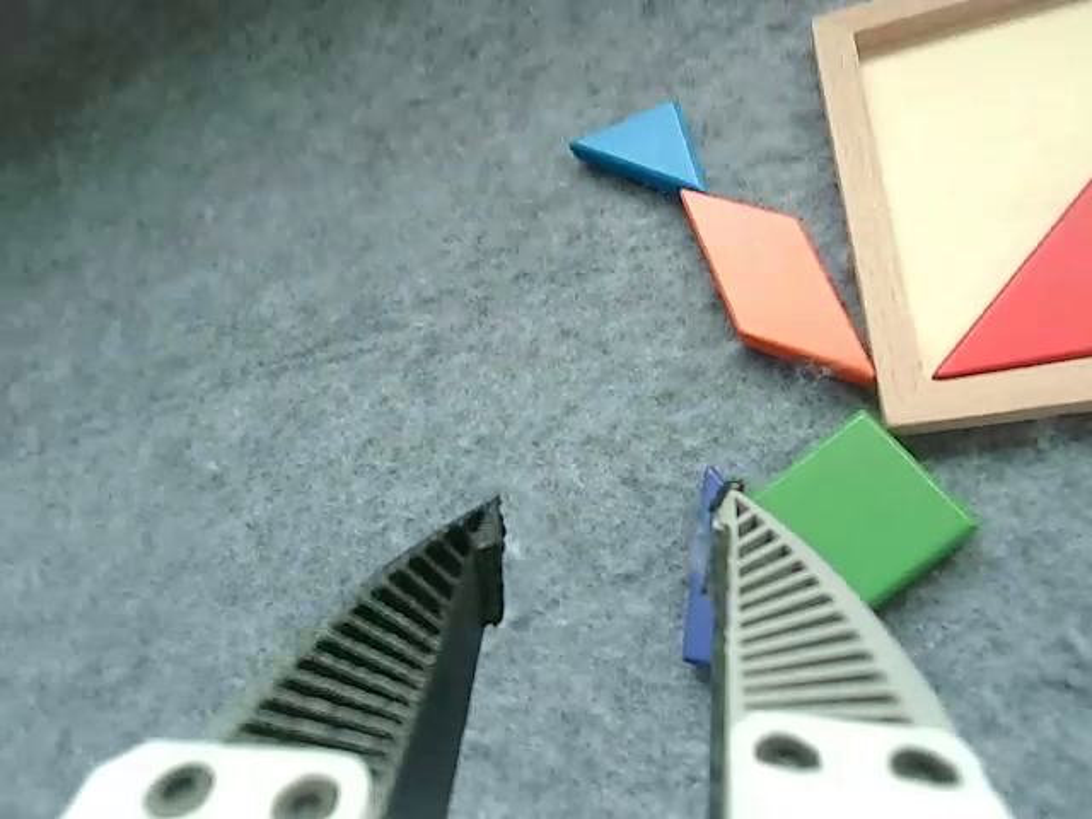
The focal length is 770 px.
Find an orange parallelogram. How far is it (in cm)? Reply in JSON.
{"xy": [787, 311], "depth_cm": 19.3}
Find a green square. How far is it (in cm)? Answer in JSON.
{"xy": [859, 499], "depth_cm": 17.3}
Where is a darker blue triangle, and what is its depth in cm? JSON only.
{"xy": [645, 149], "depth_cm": 22.6}
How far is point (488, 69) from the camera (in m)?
0.275
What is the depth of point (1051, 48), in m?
0.196
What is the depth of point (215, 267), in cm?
29.7
